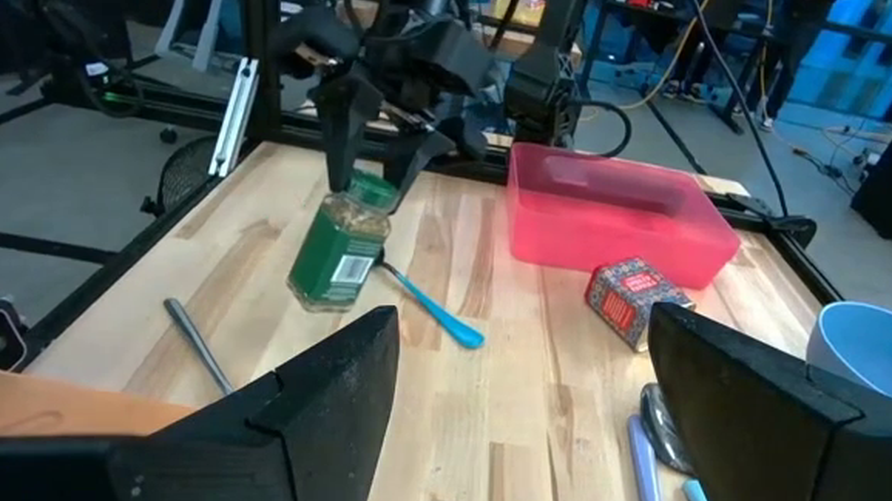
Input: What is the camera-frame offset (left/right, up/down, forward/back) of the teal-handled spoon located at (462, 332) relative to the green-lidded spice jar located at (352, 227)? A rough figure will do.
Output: 71 mm to the right; 88 mm down; 92 mm forward
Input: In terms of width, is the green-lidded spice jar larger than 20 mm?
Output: yes
